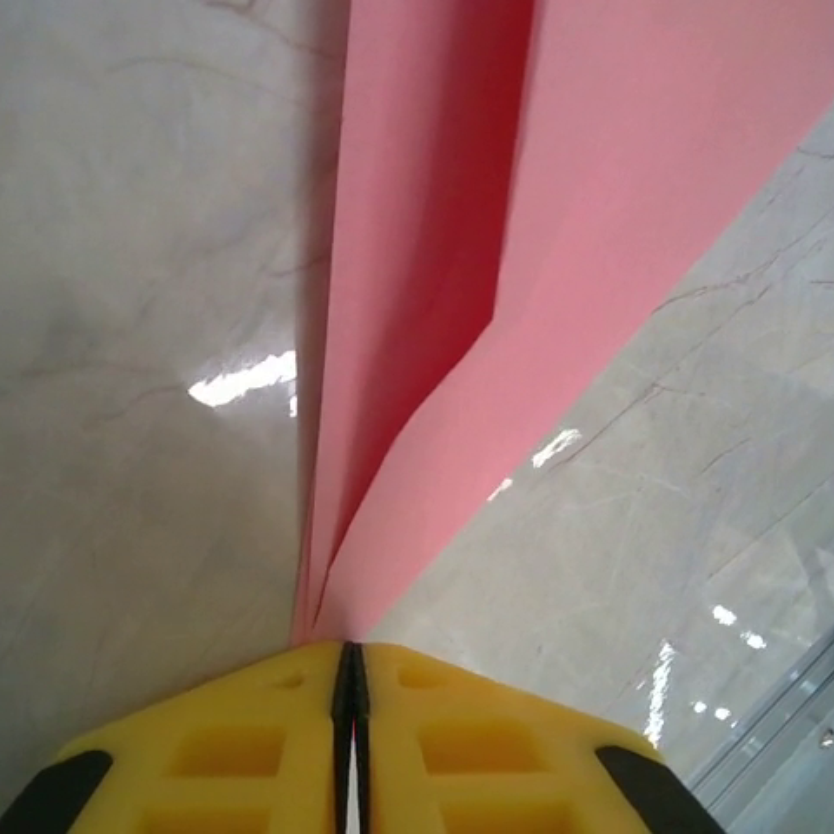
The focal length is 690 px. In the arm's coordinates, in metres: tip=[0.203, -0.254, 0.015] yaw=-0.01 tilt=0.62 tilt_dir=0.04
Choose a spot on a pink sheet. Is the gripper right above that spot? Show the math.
Pink sheet: pixel (548, 157)
Where the gripper would land: (340, 668)
Error right in the image ≈ 0.029 m
Error up in the image ≈ 0.065 m
Image right, in the arm's axes = (cos(yaw), sin(yaw)) = (cos(-0.01), sin(-0.01)) = (1.000, -0.010)
Image up, in the arm's axes = (-sin(yaw), cos(yaw)) = (0.010, 1.000)
Move = error right × image right + error up × image up = 0.029 × (1.000, -0.010) + 0.065 × (0.010, 1.000) = (0.030, 0.065) m
New position = tip + move = (0.203, -0.254) + (0.030, 0.065) = (0.233, -0.189) m
Distance to move = √(0.030² + 0.065²) = 0.072 m
Lined up (within 0.02 m)? 0.072 ≥ 0.02, so no
